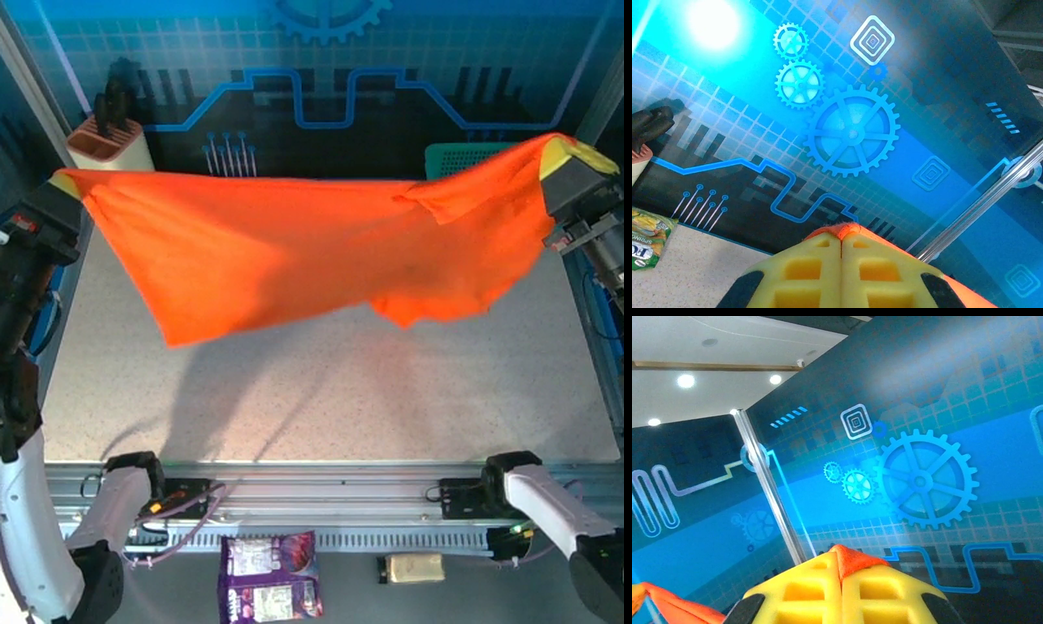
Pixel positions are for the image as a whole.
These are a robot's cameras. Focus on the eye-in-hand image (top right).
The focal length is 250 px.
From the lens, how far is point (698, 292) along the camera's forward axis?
58.8 centimetres

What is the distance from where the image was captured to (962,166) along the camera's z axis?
2.833 feet

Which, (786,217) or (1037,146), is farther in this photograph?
(1037,146)

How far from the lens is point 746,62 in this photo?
1.861 feet

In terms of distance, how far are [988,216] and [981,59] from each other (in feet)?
1.865

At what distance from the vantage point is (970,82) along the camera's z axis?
2.359ft

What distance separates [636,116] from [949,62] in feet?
2.437

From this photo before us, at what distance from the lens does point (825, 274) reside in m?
0.062

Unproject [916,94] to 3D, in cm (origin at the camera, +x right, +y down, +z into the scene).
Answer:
(22.3, -16.6, 70.2)

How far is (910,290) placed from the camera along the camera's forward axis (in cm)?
5.6

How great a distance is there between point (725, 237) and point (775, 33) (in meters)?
0.614

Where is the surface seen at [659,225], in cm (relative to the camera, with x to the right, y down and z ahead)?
(-45.4, 18.2, 63.0)

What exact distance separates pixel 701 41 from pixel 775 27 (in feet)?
0.518

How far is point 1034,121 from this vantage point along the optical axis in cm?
83.5

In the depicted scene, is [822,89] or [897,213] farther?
[897,213]

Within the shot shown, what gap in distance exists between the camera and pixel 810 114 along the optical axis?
662 millimetres

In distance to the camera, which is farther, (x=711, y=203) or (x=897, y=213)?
(x=897, y=213)
